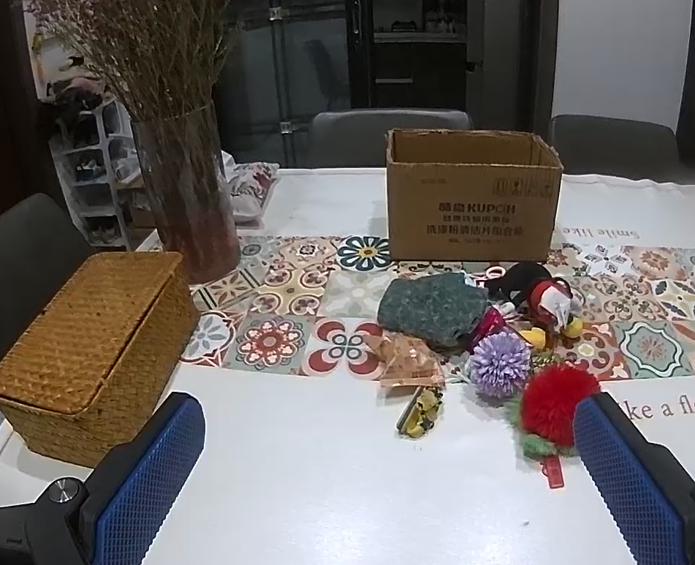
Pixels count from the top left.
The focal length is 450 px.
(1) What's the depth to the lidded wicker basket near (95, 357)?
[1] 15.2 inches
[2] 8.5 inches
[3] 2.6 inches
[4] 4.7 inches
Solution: 1
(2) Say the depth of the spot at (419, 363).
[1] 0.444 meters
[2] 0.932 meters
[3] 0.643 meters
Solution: 1
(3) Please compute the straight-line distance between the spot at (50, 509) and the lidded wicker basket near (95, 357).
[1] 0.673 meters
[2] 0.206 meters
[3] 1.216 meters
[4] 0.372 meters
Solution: 4
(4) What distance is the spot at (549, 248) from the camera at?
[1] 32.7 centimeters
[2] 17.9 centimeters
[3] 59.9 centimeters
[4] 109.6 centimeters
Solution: 3
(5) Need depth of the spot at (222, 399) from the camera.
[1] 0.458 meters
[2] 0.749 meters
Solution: 1
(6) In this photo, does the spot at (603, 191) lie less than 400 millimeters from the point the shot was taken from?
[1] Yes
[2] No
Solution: 2
